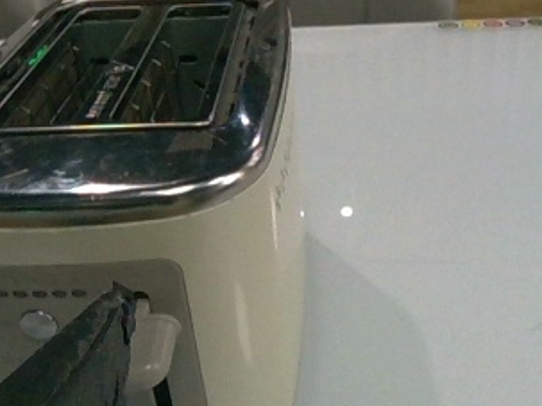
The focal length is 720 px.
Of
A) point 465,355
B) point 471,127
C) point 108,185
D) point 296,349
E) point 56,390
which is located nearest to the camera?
point 56,390

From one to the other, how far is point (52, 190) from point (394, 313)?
0.270 metres

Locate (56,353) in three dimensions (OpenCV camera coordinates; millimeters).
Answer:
(-25, 17, 88)

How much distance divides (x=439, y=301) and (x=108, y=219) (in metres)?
0.279

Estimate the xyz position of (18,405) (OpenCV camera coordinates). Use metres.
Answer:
(-0.027, 0.021, 0.080)

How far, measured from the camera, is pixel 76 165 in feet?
0.885

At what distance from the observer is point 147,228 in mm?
257

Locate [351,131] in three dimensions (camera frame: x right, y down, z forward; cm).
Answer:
(7.6, -6.7, 65.9)

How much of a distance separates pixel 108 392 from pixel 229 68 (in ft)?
0.846

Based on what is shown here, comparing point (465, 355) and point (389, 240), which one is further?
point (389, 240)

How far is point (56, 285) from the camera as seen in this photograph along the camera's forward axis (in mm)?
271

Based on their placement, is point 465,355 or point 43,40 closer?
point 43,40

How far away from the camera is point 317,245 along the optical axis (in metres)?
0.527

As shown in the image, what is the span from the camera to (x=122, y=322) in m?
0.102

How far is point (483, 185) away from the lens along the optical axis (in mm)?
575

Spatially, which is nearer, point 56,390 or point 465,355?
point 56,390

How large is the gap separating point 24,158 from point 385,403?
0.244 m

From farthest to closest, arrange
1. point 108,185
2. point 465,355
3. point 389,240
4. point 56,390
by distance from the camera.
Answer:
point 389,240
point 465,355
point 108,185
point 56,390

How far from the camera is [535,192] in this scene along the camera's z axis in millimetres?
560

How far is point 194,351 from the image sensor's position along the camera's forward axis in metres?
0.290

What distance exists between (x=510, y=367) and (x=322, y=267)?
146mm

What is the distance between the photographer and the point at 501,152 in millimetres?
610

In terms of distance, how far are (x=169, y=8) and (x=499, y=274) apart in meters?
0.282
